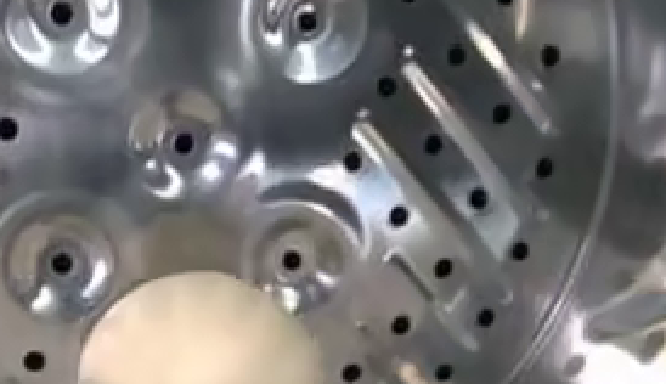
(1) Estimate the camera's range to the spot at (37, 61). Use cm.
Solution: 20.9 cm
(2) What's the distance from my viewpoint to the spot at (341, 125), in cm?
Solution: 24.1 cm
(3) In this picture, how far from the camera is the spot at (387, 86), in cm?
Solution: 24.8 cm
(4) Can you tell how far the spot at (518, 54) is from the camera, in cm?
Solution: 25.4 cm
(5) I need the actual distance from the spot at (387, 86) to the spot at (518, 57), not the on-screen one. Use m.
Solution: 0.040 m
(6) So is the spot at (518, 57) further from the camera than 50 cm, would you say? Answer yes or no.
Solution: no
